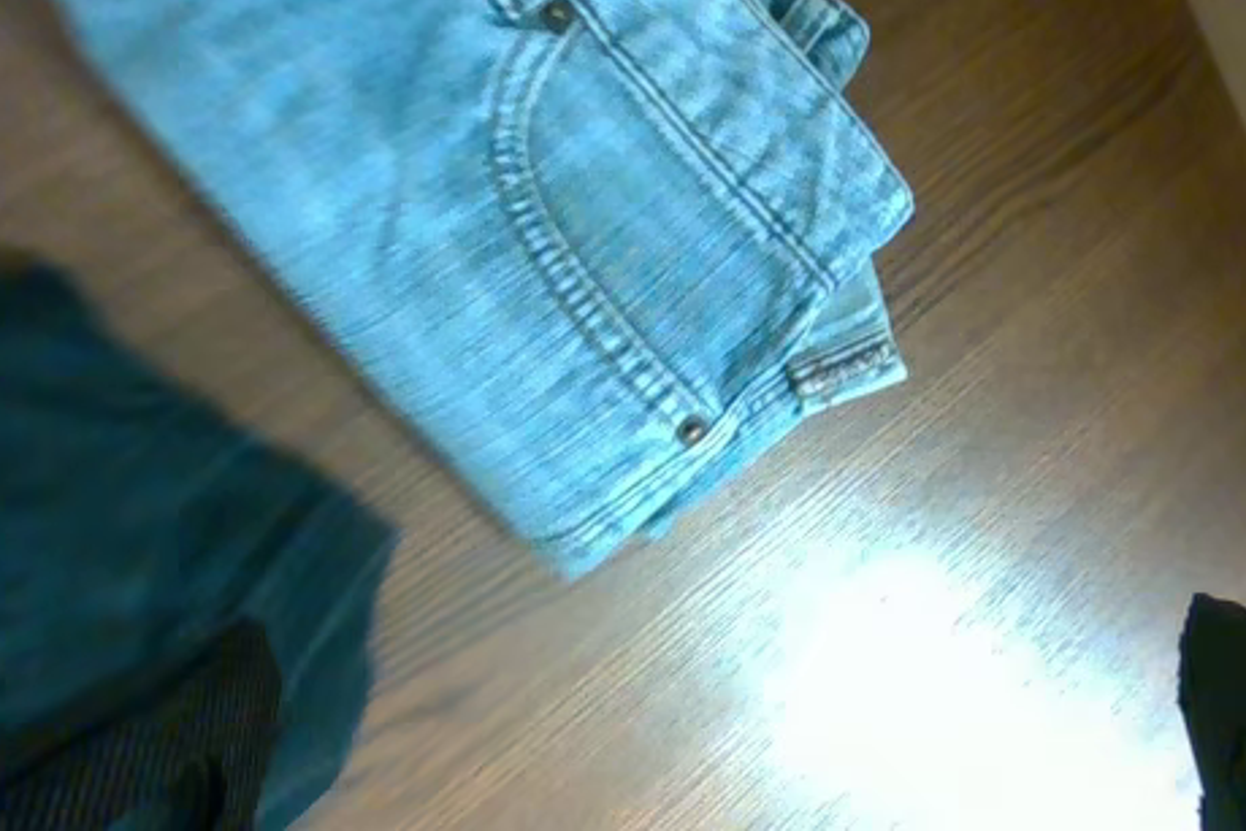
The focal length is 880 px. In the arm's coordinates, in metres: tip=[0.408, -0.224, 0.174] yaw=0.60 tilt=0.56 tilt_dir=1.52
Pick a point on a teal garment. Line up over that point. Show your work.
Teal garment: at (69, 521)
Spot straight below the gripper: (497, 478)
Gap right in the picture ≈ -0.096 m
Gap up in the picture ≈ -0.006 m
Picture right, in the arm's axes = (cos(yaw), sin(yaw)) = (cos(0.60), sin(0.60)) = (0.825, 0.565)
Picture up, in the arm's axes = (-sin(yaw), cos(yaw)) = (-0.565, 0.825)
Move = gap right × picture right + gap up × picture up = -0.096 × (0.825, 0.565) + (-0.006) × (-0.565, 0.825) = (-0.076, -0.059) m
Goal = tip + move = (0.408, -0.224) + (-0.076, -0.059) = (0.332, -0.283) m
Distance to move = √((-0.076)² + (-0.059)²) = 0.096 m
Lined up before moving (within 0.02 m)? 0.096 ≥ 0.02, so no
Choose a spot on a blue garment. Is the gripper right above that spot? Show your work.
Blue garment: at (478, 63)
Spot straight below the gripper: (497, 478)
Gap right in the picture ≈ -0.008 m
Gap up in the picture ≈ 0.104 m
Picture right, in the arm's axes = (cos(yaw), sin(yaw)) = (cos(0.60), sin(0.60)) = (0.825, 0.565)
Picture up, in the arm's axes = (-sin(yaw), cos(yaw)) = (-0.565, 0.825)
Move = gap right × picture right + gap up × picture up = -0.008 × (0.825, 0.565) + 0.104 × (-0.565, 0.825) = (-0.065, 0.081) m
Goal = tip + move = (0.408, -0.224) + (-0.065, 0.081) = (0.343, -0.143) m
Distance to move = √((-0.065)² + 0.081²) = 0.104 m
Lined up (within 0.02 m)? 0.104 ≥ 0.02, so no
